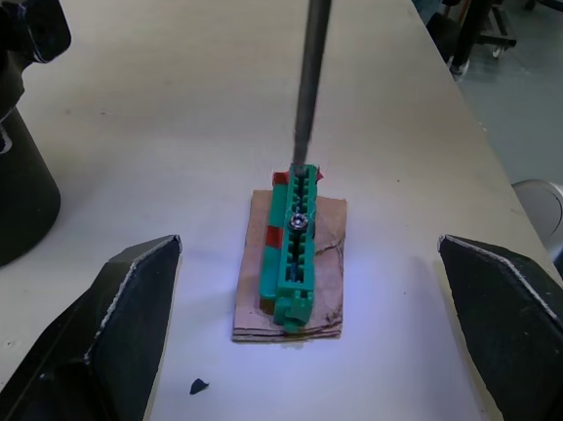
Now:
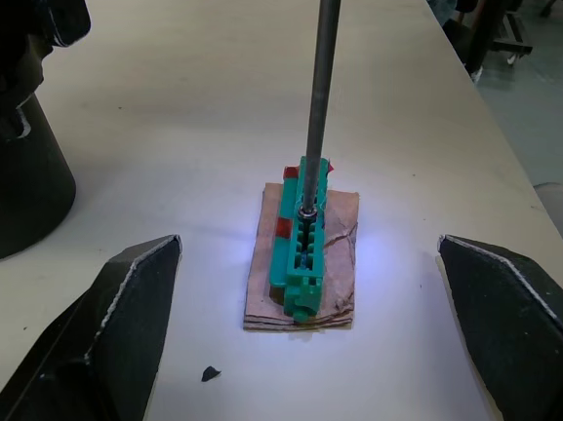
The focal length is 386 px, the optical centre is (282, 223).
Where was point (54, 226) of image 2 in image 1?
[39, 239]
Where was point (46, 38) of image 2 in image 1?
[25, 54]
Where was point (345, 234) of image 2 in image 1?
[334, 244]
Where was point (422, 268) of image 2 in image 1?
[408, 275]
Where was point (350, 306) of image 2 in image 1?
[340, 318]
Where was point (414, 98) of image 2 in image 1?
[400, 101]
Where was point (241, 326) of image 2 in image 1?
[230, 339]
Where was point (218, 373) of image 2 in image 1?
[206, 386]
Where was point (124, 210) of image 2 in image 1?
[110, 221]
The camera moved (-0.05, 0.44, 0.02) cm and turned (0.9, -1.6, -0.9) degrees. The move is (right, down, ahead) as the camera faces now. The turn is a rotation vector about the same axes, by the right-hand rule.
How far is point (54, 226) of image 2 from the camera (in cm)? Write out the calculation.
Match in image 1: (39, 239)
Lens distortion: small
With the camera's turn undone = (39, 239) rotated by (-0.9, 1.6, 0.9) degrees = (53, 241)
Parallax in y = 241 - 226 = 15 px
Pixels from centre = 241 - 223 = 18 px
Depth = (focal length · move down - pixels from centre · move ahead) / parallax = (386 · 0.44 - 18 · 0.02) / 15 = (169.84 - 0.36) / 15 = 169.48 / 15 = 11.3 cm
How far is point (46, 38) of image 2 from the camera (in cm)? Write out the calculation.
Match in image 1: (25, 54)
Lens distortion: small
With the camera's turn undone = (25, 54) rotated by (-0.9, 1.6, 0.9) degrees = (44, 60)
Parallax in y = 60 - 38 = 22 px
Pixels from centre = 60 - 223 = -163 px
Depth = (focal length · move down - pixels from centre · move ahead) / parallax = (386 · 0.44 - (-163) · 0.02) / 22 = (169.84 - (-3.26)) / 22 = 173.1 / 22 = 7.9 cm
